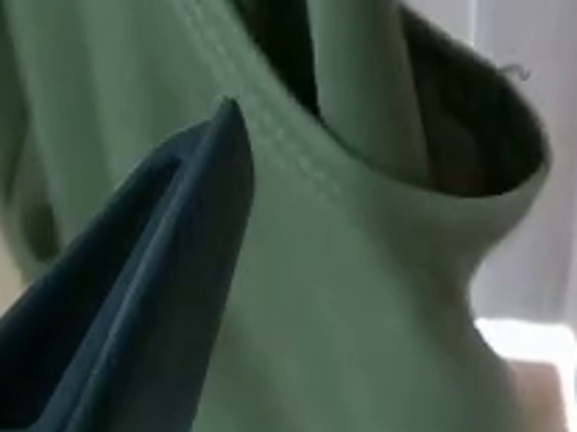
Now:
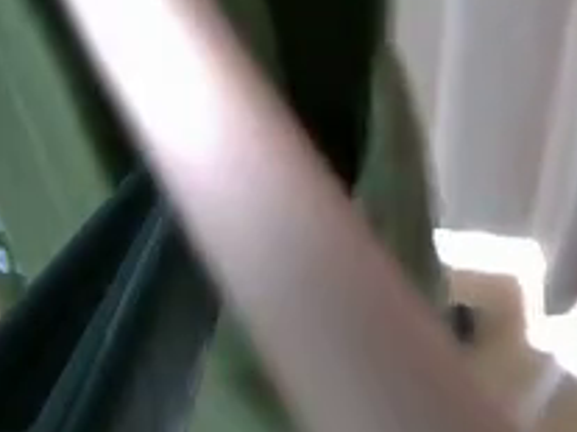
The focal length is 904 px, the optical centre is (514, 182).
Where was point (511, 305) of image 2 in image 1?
[550, 393]
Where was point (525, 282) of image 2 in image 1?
[562, 371]
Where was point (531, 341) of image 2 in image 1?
[570, 430]
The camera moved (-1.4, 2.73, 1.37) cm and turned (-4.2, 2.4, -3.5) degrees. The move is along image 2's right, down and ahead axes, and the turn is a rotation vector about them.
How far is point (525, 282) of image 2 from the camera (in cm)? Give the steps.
Same point in image 1: (562, 371)
Lens distortion: small
Corrected for the turn = (562, 371) rotated by (4.2, -2.4, 3.5) degrees = (514, 304)
Disparity in y = 304 - 282 = 22 px
Pixels from centre = 304 - 182 = 122 px
Depth = (focal length × move down - pixels from centre × move ahead) / disparity = (904 × 2.73 - 122 × 1.37) / 22 = (2467.92 - 167.14) / 22 = 2300.78 / 22 = 104.6 cm
